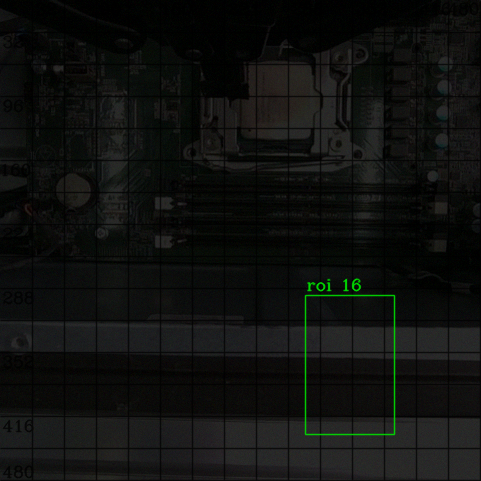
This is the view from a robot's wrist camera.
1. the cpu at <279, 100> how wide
I'd estimate 41 mm.
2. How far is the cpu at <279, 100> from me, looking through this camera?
About 218 mm from the camera.
